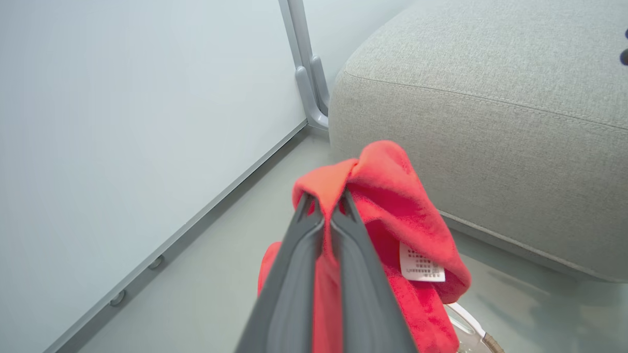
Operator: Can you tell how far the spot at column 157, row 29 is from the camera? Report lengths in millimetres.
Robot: ~410 millimetres
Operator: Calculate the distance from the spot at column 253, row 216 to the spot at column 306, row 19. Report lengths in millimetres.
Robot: ~540 millimetres
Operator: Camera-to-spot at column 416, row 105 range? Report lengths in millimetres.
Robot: ~362 millimetres
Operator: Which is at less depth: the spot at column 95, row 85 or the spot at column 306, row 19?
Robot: the spot at column 95, row 85
